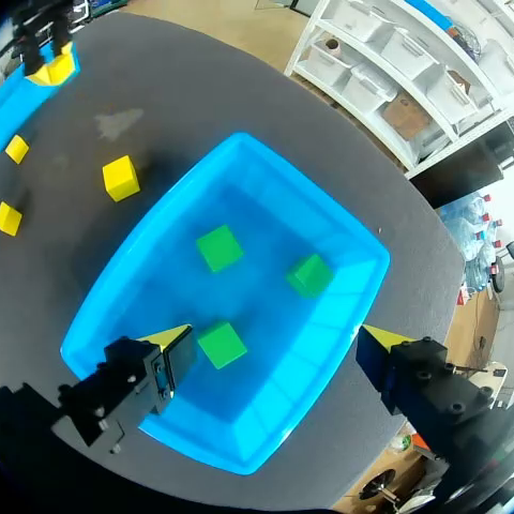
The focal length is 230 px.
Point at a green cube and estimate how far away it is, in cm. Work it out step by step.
Pixel: (221, 251)
Edges: (211, 232), (228, 264)
Size in pixels = √((228 - 211)² + (264 - 232)²) = 36 px
Real size ≈ 2.9 cm
Depth = focal length × real size / size in pixels = 230 × 2.9 / 36 = 18.5 cm
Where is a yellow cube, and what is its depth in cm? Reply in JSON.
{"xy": [121, 182], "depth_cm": 16.2}
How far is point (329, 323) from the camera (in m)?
0.18
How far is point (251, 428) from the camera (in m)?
0.15
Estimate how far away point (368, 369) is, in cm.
8.9
